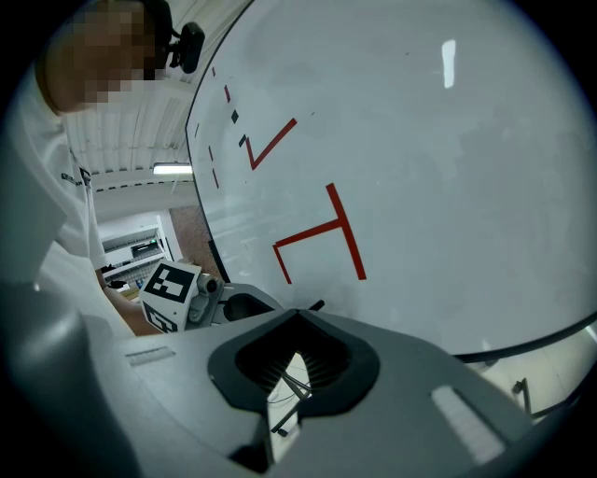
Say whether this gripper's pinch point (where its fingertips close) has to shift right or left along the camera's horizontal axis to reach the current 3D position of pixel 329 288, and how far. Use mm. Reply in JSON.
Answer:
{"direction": "right", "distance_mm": 52}

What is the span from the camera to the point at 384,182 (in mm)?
119

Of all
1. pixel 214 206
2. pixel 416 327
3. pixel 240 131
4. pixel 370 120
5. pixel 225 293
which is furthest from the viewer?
pixel 214 206

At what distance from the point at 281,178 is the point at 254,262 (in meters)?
0.212

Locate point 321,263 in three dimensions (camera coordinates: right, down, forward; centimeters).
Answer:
(3.1, 3.6, 19.8)

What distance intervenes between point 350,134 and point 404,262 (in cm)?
14.5

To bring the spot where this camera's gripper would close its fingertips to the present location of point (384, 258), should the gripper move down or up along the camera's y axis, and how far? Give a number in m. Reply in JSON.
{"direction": "up", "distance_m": 0.031}

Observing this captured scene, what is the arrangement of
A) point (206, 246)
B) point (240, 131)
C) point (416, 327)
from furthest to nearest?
point (206, 246)
point (240, 131)
point (416, 327)

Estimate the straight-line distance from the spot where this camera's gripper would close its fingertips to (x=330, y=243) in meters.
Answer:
0.099

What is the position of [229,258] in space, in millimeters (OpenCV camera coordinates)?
(-232, 65, 433)

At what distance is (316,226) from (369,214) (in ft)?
0.230

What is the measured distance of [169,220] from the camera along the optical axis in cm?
453.2

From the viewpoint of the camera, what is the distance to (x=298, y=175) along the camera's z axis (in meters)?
0.179

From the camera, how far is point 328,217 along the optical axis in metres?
0.170

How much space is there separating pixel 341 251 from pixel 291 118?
0.191 meters

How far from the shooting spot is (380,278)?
5.86 inches

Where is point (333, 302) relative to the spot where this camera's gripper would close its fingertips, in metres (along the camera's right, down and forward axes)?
(0.060, 0.048, 0.099)

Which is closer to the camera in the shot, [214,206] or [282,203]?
[282,203]

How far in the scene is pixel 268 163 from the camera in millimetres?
206

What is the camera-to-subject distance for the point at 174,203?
2493mm

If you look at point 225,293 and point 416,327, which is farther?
point 225,293

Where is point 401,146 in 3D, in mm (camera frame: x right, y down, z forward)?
(93, -84, 98)

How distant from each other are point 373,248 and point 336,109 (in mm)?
161

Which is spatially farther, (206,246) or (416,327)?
(206,246)

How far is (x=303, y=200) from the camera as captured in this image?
18.5cm

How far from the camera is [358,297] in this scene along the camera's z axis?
0.174m

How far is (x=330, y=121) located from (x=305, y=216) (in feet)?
0.396
